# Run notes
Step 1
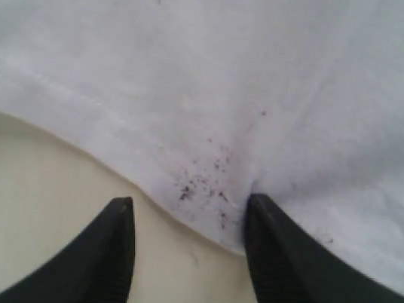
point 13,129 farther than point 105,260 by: 56 mm.
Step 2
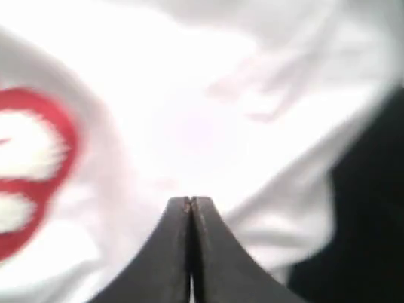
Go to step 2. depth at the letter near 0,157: 153 mm.
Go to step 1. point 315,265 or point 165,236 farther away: Point 165,236.
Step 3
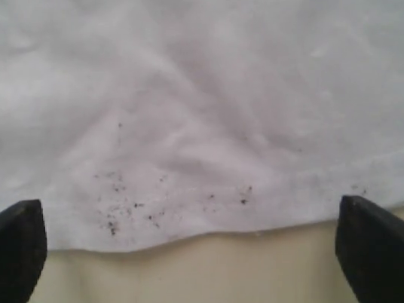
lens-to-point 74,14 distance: 113 mm.
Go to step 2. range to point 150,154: 163 mm.
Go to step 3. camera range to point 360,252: 110 mm.
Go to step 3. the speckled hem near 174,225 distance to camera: 138 mm.
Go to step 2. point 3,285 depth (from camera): 162 mm.
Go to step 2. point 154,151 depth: 163 mm.
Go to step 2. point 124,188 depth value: 165 mm.
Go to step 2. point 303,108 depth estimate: 170 mm.
